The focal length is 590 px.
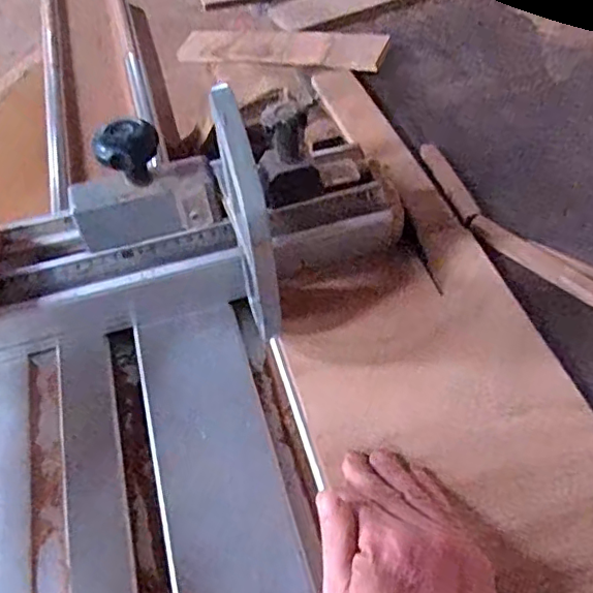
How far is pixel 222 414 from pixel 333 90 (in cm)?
41.8

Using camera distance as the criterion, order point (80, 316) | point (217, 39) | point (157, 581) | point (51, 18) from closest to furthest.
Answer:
point (157, 581)
point (80, 316)
point (217, 39)
point (51, 18)

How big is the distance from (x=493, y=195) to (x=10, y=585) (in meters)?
0.512

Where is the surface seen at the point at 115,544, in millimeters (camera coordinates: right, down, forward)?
(-122, 167, 393)

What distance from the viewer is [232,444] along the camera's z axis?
43.8 cm

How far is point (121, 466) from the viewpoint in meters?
0.432

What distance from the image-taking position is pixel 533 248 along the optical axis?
0.526 m

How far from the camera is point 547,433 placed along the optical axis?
0.409 m

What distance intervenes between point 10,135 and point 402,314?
3.394 feet

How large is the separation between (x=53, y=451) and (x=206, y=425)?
0.114m

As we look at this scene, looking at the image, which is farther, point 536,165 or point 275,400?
point 536,165

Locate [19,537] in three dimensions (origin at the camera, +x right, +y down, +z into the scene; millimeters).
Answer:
(-189, 164, 398)

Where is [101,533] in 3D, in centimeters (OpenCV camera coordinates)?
(-13.2, 16.1, 39.8)

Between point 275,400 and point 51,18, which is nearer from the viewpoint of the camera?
point 275,400

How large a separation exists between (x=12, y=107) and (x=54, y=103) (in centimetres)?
37.7

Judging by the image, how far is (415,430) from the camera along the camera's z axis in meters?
0.417

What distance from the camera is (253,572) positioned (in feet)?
1.242

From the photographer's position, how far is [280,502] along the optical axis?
40.9cm

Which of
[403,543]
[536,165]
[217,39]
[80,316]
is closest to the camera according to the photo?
[403,543]

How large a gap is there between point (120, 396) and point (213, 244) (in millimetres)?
144

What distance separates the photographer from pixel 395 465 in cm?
39.1

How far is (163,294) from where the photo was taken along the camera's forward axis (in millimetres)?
509
